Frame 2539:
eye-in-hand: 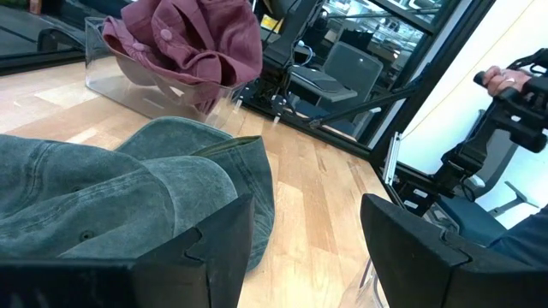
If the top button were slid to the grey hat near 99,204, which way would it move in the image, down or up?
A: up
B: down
B
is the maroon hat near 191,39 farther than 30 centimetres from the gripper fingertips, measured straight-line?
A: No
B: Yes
B
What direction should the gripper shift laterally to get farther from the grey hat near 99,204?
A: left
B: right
B
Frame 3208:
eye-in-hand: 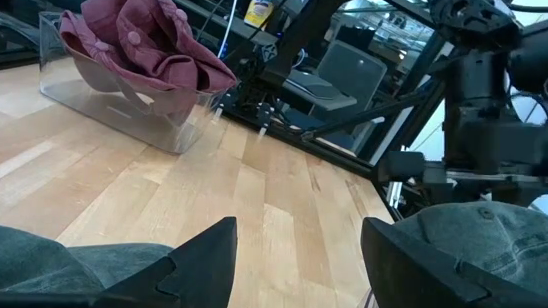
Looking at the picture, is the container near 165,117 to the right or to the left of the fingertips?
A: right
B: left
B
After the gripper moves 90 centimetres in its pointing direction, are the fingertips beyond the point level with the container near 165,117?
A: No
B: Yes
B
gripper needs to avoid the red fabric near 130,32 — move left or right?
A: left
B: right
B
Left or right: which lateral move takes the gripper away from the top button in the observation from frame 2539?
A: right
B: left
A
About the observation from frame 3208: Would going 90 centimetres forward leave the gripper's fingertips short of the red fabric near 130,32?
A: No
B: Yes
A
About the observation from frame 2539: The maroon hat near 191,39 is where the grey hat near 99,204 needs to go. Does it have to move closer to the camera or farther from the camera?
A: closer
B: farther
B
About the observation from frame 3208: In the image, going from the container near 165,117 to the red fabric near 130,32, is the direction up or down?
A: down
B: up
B
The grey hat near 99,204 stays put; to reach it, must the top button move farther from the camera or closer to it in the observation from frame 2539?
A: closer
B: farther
A
